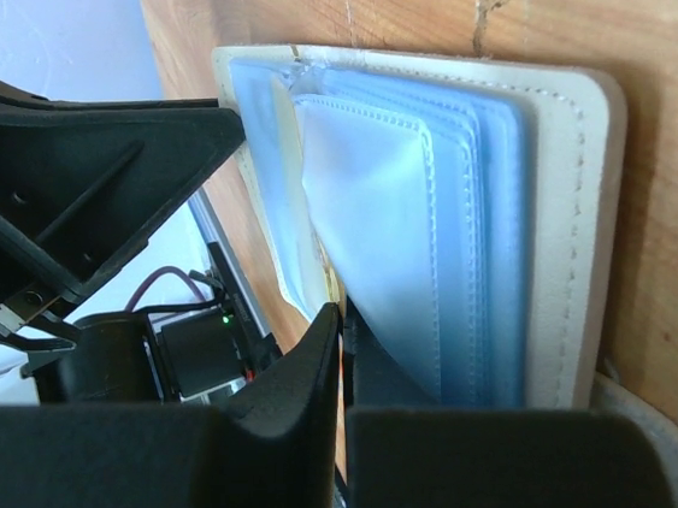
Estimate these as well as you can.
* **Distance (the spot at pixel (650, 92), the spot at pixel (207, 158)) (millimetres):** 153
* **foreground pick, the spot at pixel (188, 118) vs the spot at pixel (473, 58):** spot at pixel (473, 58)
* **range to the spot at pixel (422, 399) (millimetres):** 82
